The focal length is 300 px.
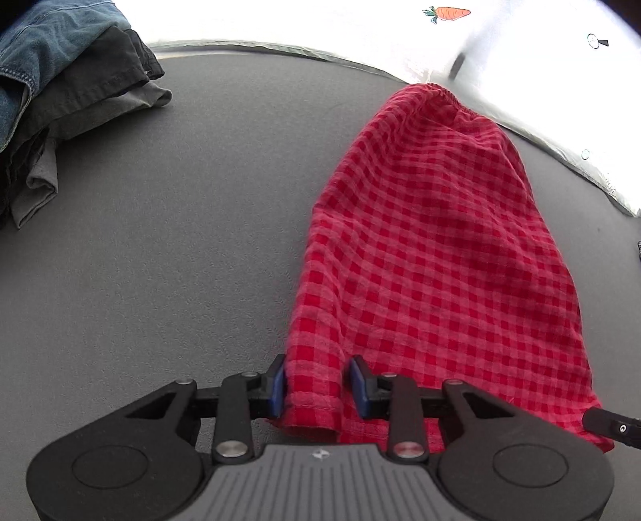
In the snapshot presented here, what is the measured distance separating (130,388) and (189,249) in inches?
4.04

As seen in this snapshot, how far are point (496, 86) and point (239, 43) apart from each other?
464mm

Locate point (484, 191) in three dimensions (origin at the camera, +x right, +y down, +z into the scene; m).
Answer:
(0.143, -0.088, 0.223)

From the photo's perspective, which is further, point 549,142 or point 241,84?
point 549,142

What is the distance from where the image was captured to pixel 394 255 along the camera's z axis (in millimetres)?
195

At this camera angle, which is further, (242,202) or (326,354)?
(242,202)

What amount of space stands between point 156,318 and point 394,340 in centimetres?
14.7

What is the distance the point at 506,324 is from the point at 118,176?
0.347 m

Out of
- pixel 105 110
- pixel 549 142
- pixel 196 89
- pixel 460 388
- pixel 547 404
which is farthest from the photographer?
pixel 549 142

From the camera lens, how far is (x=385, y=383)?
0.335 ft

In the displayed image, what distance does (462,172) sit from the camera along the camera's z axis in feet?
0.740

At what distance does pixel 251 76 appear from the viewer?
33.2 cm

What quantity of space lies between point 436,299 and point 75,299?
0.251 metres

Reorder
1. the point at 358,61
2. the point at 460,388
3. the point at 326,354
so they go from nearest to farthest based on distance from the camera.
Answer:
the point at 460,388 < the point at 326,354 < the point at 358,61

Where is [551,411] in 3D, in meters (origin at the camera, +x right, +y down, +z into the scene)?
(0.167, 0.087, 0.155)

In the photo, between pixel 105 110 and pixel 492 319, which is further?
pixel 105 110

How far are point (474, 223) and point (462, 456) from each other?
0.622 feet

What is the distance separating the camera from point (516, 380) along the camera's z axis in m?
0.167

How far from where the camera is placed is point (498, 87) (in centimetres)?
37.7

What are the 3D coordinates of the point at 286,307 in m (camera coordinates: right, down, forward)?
(-0.022, 0.010, 0.190)

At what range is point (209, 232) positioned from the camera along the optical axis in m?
0.204

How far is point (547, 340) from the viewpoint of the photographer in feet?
0.594

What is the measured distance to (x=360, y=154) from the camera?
20.4 centimetres
